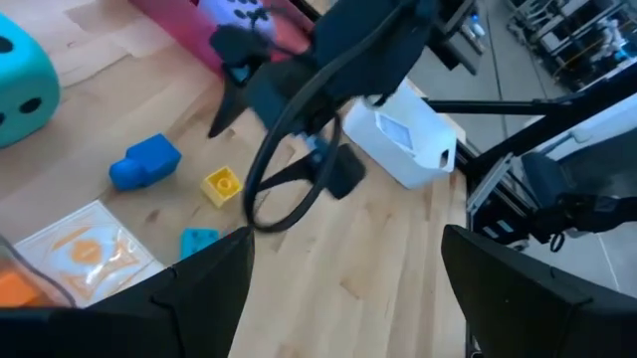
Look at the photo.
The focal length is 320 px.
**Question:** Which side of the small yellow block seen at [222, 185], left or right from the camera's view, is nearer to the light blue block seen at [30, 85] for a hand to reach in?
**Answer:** left

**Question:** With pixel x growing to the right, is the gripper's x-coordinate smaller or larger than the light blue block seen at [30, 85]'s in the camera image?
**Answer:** larger

